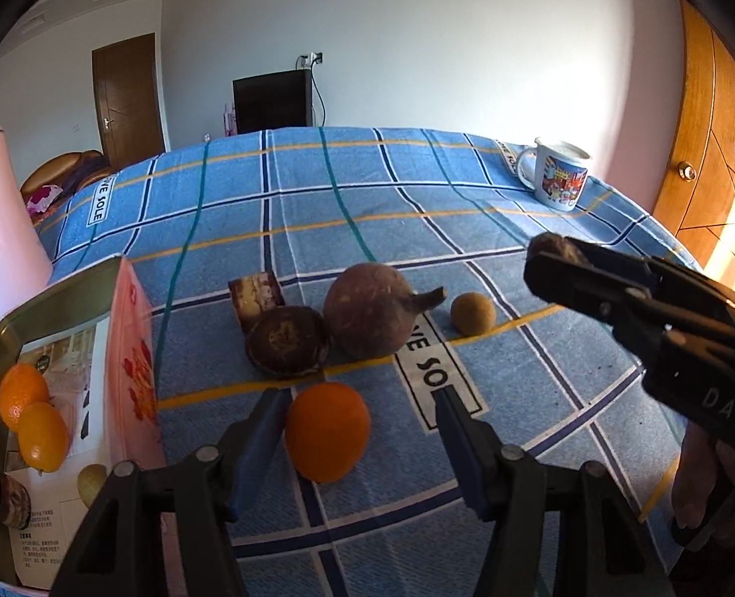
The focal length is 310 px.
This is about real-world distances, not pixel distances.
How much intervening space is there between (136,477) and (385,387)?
0.118 metres

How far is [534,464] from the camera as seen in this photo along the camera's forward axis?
0.214 feet

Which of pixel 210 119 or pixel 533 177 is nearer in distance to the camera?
pixel 533 177

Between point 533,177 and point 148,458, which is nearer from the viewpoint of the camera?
point 148,458

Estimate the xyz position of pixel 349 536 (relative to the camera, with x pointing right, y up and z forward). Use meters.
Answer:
(-0.006, -0.092, 0.090)

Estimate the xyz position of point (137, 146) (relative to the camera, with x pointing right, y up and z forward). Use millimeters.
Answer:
(-2994, 2079, 2751)

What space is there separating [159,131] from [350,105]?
11.185 feet

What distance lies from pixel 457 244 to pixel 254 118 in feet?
6.210

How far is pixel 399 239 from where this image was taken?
0.258m

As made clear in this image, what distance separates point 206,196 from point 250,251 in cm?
13.5

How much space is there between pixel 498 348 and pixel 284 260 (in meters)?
0.163

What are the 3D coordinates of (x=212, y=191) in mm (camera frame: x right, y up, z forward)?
(-176, 125, 299)

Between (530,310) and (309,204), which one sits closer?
(530,310)

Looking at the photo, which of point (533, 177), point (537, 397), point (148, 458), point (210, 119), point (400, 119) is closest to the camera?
point (148, 458)

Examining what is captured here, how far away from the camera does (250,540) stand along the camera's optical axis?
0.084m

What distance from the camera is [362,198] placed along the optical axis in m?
0.317

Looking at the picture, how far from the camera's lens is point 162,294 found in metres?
0.188

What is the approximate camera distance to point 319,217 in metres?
0.280

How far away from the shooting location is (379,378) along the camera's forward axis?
0.494 feet

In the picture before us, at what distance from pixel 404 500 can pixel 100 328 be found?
0.736 feet

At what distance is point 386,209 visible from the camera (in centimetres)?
30.0

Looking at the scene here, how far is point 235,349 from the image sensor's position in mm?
158

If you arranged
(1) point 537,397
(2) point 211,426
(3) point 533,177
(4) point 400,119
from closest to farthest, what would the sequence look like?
(2) point 211,426, (1) point 537,397, (3) point 533,177, (4) point 400,119
